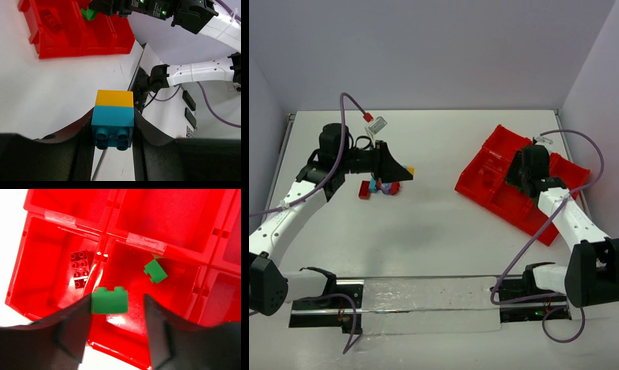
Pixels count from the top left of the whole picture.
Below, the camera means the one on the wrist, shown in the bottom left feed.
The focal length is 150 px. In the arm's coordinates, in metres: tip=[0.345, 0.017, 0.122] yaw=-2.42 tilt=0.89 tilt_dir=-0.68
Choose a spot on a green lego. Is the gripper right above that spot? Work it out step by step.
Green lego: pixel (110, 300)
Going straight down, the gripper lands at: (118, 297)
Gap right in the picture: about -0.001 m
Gap up in the picture: about 0.000 m
Picture right, in the arm's axes = (cos(yaw), sin(yaw)) = (cos(-2.42), sin(-2.42)) = (-0.751, -0.661)
Picture up, in the arm's axes = (-sin(yaw), cos(yaw)) = (0.661, -0.751)
Move = gap right * picture right + gap up * picture up = -0.001 * (-0.751, -0.661) + 0.000 * (0.661, -0.751) = (0.001, 0.001) m
New position = tip + move = (0.345, 0.017) + (0.001, 0.001) = (0.346, 0.018) m
Length of the move = sqrt(0.001^2 + 0.001^2) = 0.001 m
Lined up (within 0.02 m)? 0.001 < 0.02, so yes
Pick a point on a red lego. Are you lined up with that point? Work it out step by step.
Red lego: pixel (80, 268)
Going straight down, the gripper lands at: (118, 297)
Gap right in the picture: about -0.086 m
Gap up in the picture: about 0.036 m
Picture right, in the arm's axes = (cos(yaw), sin(yaw)) = (cos(-2.42), sin(-2.42)) = (-0.751, -0.661)
Picture up, in the arm's axes = (-sin(yaw), cos(yaw)) = (0.661, -0.751)
Move = gap right * picture right + gap up * picture up = -0.086 * (-0.751, -0.661) + 0.036 * (0.661, -0.751) = (0.088, 0.030) m
New position = tip + move = (0.345, 0.017) + (0.088, 0.030) = (0.433, 0.047) m
Length of the move = sqrt(0.088^2 + 0.030^2) = 0.093 m
Lined up (within 0.02 m)? 0.093 >= 0.02, so no
